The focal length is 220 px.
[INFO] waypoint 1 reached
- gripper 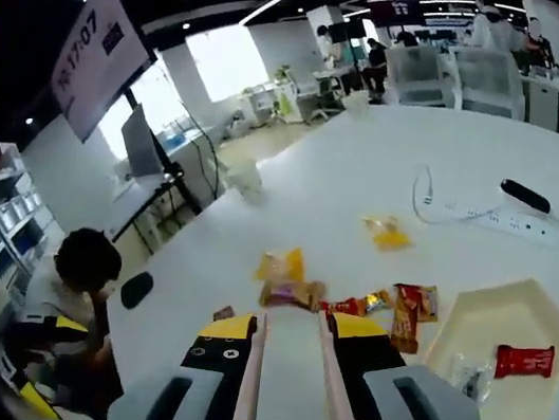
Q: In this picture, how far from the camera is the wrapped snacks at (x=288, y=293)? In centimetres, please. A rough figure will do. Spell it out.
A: Twenty-eight centimetres.
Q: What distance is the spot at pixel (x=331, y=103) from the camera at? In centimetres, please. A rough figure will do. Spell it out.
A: Three hundred sixty-two centimetres.
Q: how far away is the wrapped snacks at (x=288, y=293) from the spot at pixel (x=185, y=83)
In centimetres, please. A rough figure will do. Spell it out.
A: Four hundred ninety-four centimetres.
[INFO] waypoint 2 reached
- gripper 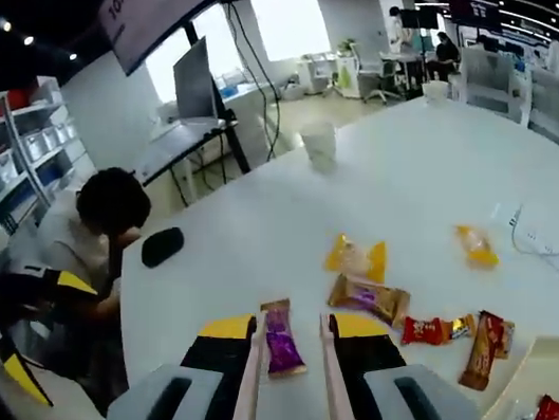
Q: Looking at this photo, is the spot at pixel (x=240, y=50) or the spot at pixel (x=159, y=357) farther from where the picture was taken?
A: The spot at pixel (x=240, y=50).
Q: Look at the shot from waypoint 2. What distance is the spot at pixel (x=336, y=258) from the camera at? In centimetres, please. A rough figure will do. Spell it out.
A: Twenty-seven centimetres.
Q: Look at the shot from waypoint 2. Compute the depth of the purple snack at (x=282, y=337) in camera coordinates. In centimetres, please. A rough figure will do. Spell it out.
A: Twenty centimetres.
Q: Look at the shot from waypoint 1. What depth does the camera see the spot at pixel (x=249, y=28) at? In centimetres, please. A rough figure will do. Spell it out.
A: Four hundred seventeen centimetres.
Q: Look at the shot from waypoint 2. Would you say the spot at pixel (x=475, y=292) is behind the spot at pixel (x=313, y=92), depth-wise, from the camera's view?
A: Nope.
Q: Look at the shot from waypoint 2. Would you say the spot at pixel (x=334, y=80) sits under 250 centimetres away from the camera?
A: Nope.
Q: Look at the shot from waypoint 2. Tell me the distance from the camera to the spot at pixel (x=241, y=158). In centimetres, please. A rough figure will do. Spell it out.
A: Seventy-eight centimetres.
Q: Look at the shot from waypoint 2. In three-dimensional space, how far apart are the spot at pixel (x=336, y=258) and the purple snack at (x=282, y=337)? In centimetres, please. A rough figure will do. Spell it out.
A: Twelve centimetres.
